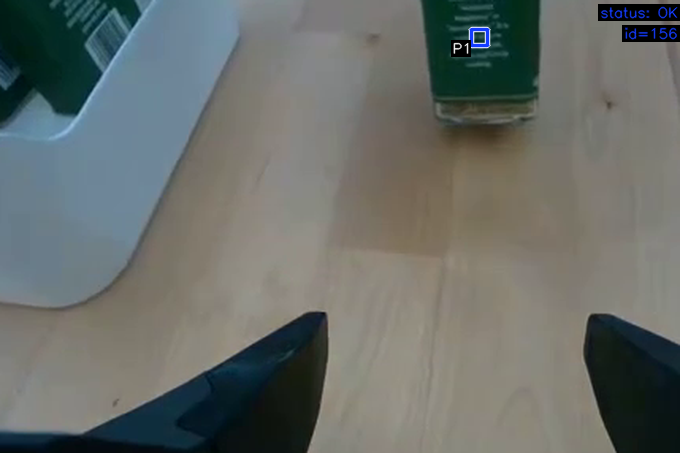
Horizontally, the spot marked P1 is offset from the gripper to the right.
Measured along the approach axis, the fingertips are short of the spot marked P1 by 100 mm.
